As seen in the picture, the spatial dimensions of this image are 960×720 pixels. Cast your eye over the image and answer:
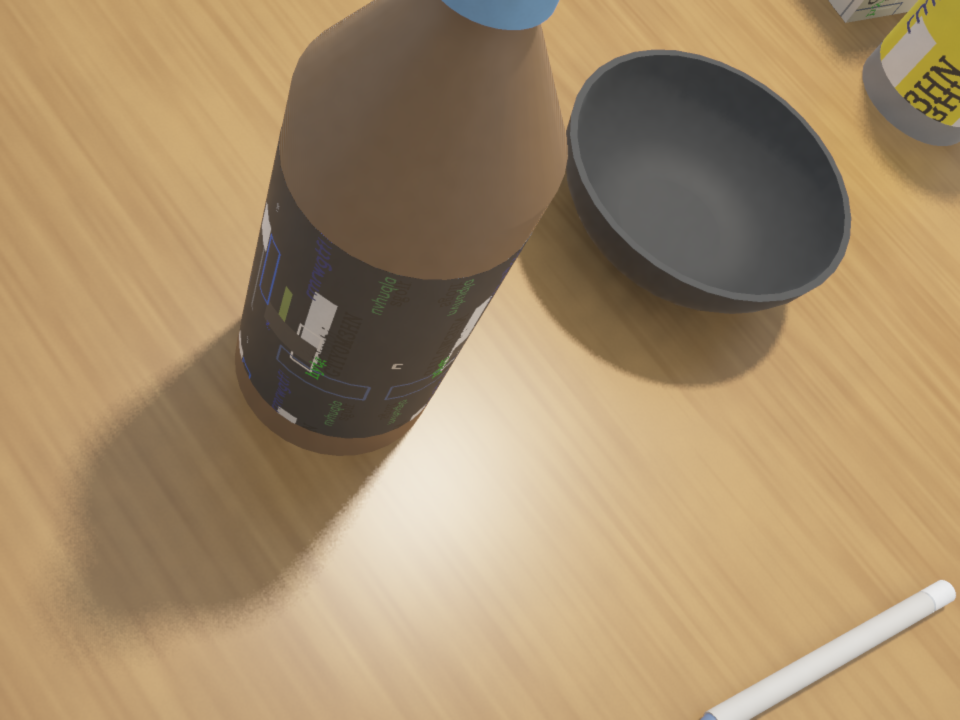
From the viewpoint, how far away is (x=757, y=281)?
41.5cm

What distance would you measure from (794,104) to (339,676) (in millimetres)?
358

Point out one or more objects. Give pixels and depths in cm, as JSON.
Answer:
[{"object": "bowl", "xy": [704, 183], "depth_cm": 44.4}]

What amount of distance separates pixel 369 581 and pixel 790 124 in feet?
0.87

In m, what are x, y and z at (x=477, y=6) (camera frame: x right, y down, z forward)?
(0.000, -0.069, 0.194)

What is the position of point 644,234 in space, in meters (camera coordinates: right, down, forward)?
(0.069, -0.053, 0.419)

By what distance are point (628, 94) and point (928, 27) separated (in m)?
0.17

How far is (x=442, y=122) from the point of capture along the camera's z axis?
0.697ft

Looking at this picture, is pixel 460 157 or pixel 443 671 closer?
pixel 460 157

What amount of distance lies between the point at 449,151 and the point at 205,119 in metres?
0.20

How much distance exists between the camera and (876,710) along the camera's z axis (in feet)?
1.16

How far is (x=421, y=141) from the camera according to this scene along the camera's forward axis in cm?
21.5

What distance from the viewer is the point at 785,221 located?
43.0 cm

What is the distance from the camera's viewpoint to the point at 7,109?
1.175 ft

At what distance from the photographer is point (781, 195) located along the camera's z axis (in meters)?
0.43

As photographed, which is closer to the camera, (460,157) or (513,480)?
(460,157)

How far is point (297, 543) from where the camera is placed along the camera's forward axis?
0.32 m

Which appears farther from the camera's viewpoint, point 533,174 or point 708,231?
point 708,231
